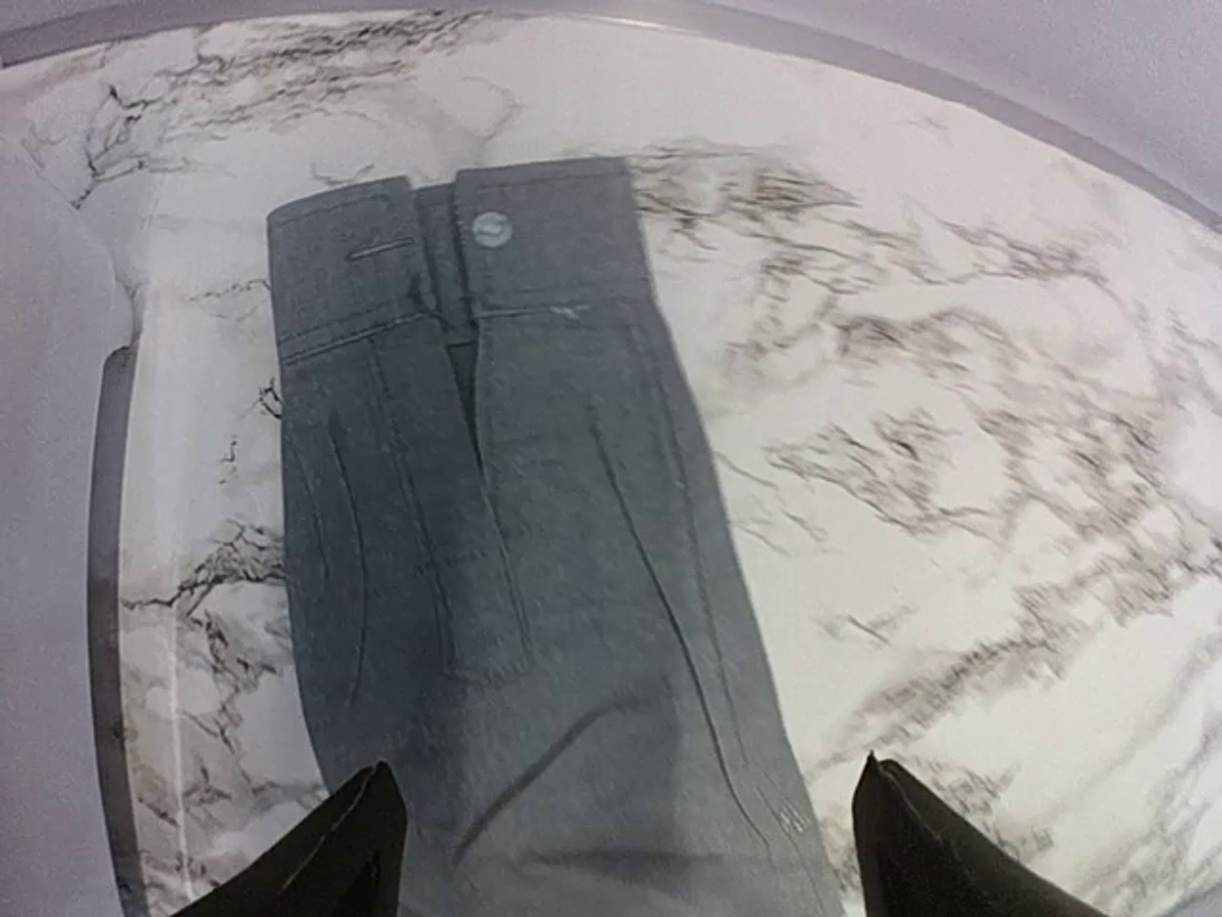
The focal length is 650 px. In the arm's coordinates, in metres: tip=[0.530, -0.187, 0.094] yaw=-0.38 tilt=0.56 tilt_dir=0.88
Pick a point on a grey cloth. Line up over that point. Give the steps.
Grey cloth: pixel (524, 621)
Going straight down, the gripper lands at: (575, 690)
Gap right in the image ≈ -0.014 m
Gap up in the image ≈ 0.020 m
Image right, in the arm's axes = (cos(yaw), sin(yaw)) = (cos(-0.38), sin(-0.38)) = (0.929, -0.371)
Image up, in the arm's axes = (-sin(yaw), cos(yaw)) = (0.371, 0.929)
Move = gap right × image right + gap up × image up = -0.014 × (0.929, -0.371) + 0.020 × (0.371, 0.929) = (-0.006, 0.024) m
Target = tip + move = (0.530, -0.187) + (-0.006, 0.024) = (0.524, -0.163) m
Length of the move = √((-0.006)² + 0.024²) = 0.025 m
Lined up before moving (within 0.02 m)? 0.025 ≥ 0.02, so no
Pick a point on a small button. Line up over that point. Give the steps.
Small button: pixel (493, 230)
Going straight down, the gripper lands at: (575, 690)
Gap right in the image ≈ -0.024 m
Gap up in the image ≈ 0.135 m
Image right, in the arm's axes = (cos(yaw), sin(yaw)) = (cos(-0.38), sin(-0.38)) = (0.929, -0.371)
Image up, in the arm's axes = (-sin(yaw), cos(yaw)) = (0.371, 0.929)
Move = gap right × image right + gap up × image up = -0.024 × (0.929, -0.371) + 0.135 × (0.371, 0.929) = (0.028, 0.134) m
Target = tip + move = (0.530, -0.187) + (0.028, 0.134) = (0.558, -0.053) m
Length of the move = √(0.028² + 0.134²) = 0.137 m
Lined up before moving (within 0.02 m)? 0.137 ≥ 0.02, so no
